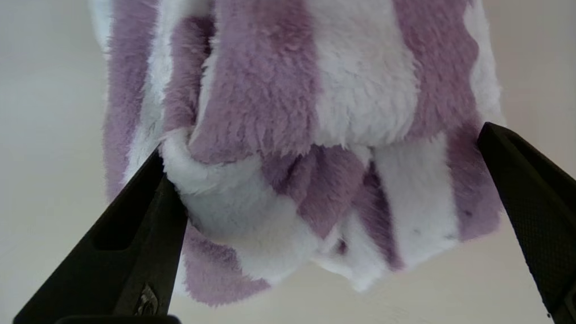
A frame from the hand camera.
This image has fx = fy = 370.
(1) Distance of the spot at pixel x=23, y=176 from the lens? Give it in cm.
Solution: 18.0 cm.
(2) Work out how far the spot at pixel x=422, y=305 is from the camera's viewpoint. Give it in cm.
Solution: 16.7 cm.
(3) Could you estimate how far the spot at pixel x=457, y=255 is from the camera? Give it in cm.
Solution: 15.6 cm.
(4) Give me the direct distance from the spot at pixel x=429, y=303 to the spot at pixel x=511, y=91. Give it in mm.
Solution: 102 mm.
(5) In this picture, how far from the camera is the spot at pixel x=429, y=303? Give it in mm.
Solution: 166 mm.
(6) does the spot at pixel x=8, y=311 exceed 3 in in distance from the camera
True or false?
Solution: True.
